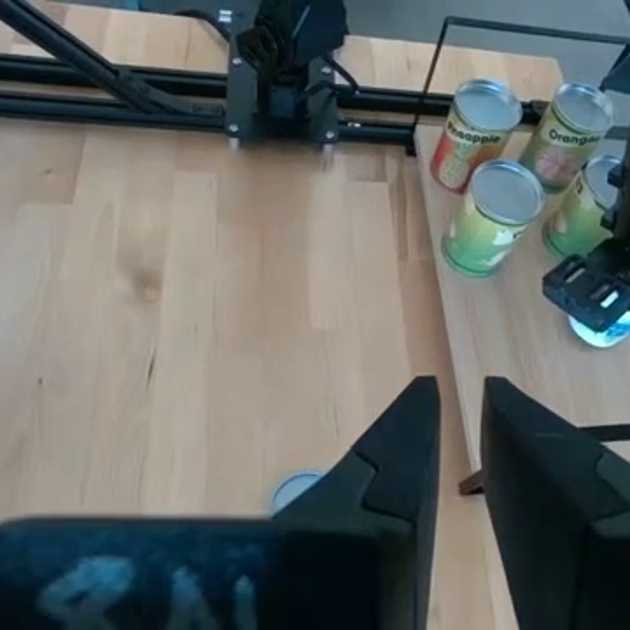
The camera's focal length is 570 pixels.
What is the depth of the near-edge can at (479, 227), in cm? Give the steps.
True size ≈ 11.7 cm
Edges: (451, 266), (524, 168)
Size in pixels = sqrt((524 - 451)^2 + (266 - 168)^2) = 122 px
Depth = focal length * true size / size in pixels = 570 * 11.7 / 122 = 54.7 cm
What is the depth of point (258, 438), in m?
0.501
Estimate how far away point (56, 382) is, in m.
0.488
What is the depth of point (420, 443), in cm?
7.6
